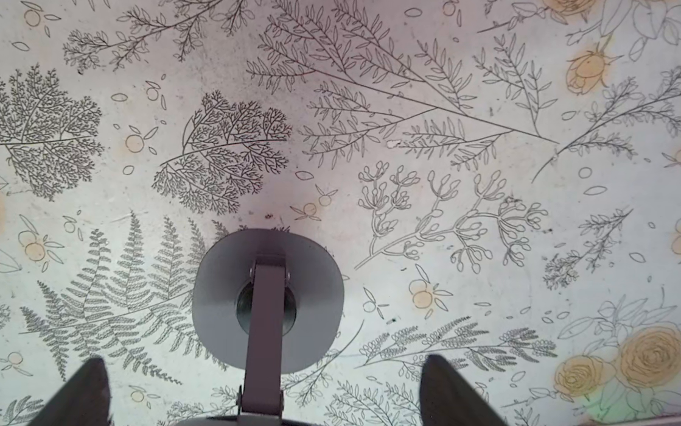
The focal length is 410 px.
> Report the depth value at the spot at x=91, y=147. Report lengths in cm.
18.6 cm.
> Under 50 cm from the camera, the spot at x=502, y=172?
Yes.
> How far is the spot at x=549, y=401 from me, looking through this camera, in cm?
28.3 cm.
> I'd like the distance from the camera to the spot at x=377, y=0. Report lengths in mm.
186 mm.
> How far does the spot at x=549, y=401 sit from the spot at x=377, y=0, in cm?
23.7 cm.
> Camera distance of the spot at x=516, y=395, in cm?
27.8 cm.
